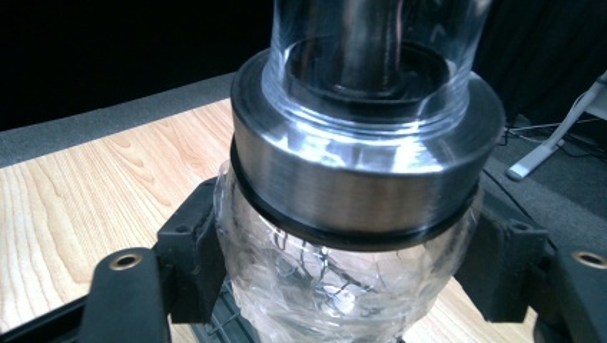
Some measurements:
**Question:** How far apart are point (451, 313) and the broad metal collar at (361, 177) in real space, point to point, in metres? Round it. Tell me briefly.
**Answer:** The Euclidean distance from point (451, 313) to the broad metal collar at (361, 177) measures 0.3 m.

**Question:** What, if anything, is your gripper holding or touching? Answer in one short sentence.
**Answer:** The gripper is holding a clear container with a silver metal band.

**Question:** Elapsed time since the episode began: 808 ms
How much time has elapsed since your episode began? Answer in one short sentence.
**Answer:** 808 ms have elapsed since the episode began.

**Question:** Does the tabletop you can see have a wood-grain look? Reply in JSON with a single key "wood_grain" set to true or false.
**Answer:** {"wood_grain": true}

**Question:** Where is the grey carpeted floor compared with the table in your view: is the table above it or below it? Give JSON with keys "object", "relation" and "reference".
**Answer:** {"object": "table", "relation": "above", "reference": "grey carpeted floor"}

